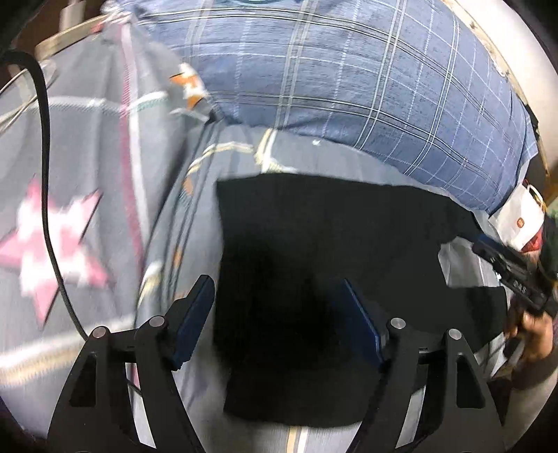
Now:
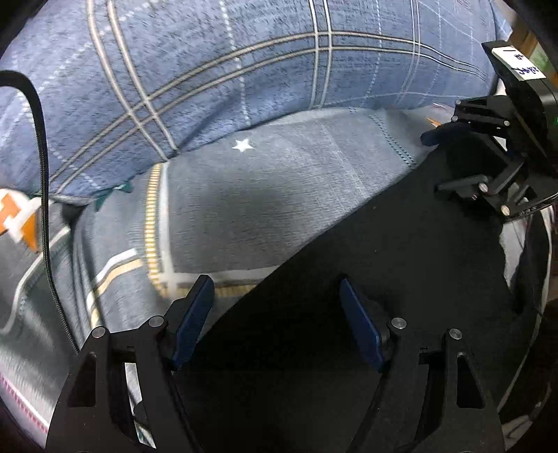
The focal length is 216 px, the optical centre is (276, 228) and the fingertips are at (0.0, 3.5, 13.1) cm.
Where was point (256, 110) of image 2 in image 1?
[329, 131]
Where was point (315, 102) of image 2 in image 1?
[358, 144]
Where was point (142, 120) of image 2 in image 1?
[283, 103]
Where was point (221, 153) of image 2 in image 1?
[304, 140]
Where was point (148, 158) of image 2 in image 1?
[268, 121]
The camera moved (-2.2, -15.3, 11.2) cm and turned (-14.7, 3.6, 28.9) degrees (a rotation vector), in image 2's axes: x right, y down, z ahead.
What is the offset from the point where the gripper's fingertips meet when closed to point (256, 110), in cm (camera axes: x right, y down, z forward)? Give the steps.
Same point in image 1: (329, 131)
Lens distortion: too large to triangulate
Estimated depth ≈ 15.9 cm
Right of the camera ≈ -1.7 cm
Down from the camera ≈ -9.7 cm
From the fingertips = (right, down, depth) - fingertips = (-1.7, -9.7, 15.9) - (0.0, 3.5, 13.1) = (-1.7, -13.2, 2.8) cm
Would the fingertips close on that exact spot? no
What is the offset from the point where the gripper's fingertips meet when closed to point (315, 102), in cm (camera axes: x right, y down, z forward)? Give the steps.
Same point in image 1: (358, 144)
Lens distortion: too large to triangulate
Estimated depth ≈ 17.6 cm
Right of the camera ≈ 3.7 cm
Down from the camera ≈ -11.8 cm
From the fingertips = (right, down, depth) - fingertips = (3.7, -11.8, 17.6) - (0.0, 3.5, 13.1) = (3.7, -15.3, 4.5) cm
Would the fingertips close on that exact spot? no
